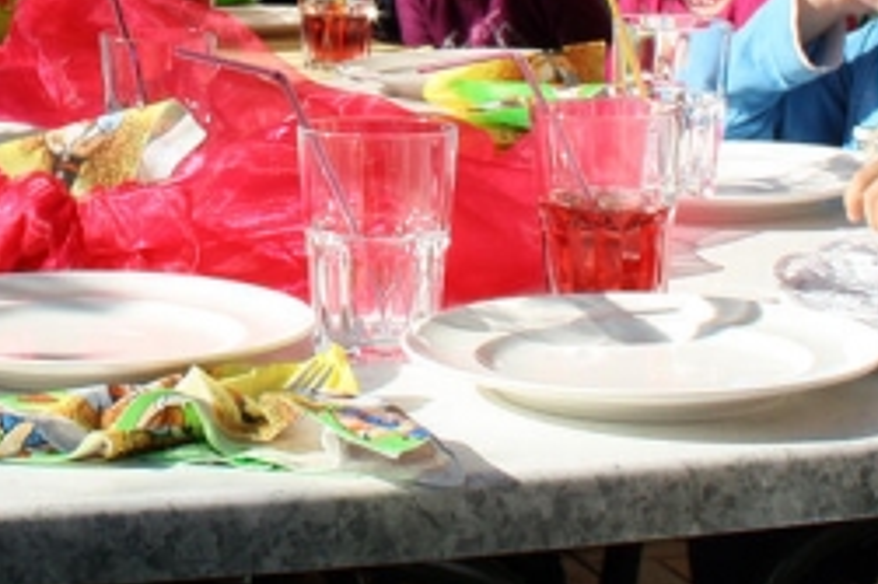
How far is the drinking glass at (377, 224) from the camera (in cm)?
159.3
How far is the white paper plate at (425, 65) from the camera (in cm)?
311.0
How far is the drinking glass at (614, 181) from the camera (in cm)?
172.0
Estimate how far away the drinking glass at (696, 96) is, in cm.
235.9
